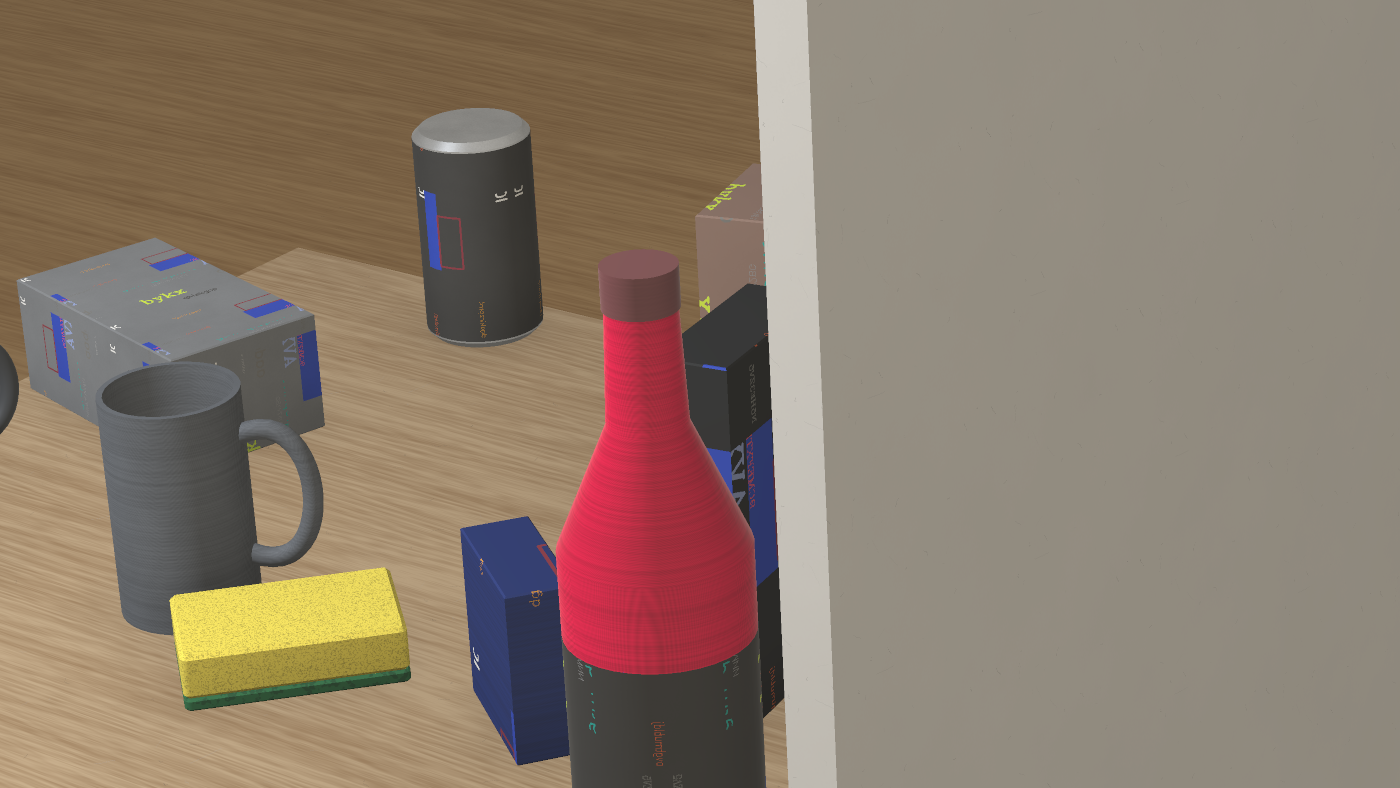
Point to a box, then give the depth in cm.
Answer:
(516,636), 161.9 cm

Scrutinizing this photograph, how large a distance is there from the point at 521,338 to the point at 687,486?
0.717m

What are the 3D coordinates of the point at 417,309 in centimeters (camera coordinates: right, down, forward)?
(-16.3, -4.9, 214.4)

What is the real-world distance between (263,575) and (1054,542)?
61.1cm

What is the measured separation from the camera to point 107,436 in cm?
175.0

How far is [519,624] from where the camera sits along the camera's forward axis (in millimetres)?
1617

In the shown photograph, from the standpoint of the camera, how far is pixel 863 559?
4.011 feet

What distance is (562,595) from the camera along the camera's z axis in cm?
141.2

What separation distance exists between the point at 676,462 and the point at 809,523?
186mm

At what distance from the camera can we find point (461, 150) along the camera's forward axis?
2.037 meters

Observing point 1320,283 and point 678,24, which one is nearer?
point 1320,283

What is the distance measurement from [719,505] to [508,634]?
24.8cm

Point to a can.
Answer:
(478, 226)

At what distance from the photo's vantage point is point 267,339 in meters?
1.955

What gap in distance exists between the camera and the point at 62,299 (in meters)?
2.006

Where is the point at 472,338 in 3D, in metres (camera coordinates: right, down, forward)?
(-0.128, -0.031, 2.081)

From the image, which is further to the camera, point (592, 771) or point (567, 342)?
point (567, 342)

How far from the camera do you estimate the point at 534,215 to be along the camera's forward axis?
2.080 metres

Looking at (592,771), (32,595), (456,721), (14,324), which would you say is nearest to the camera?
(592,771)
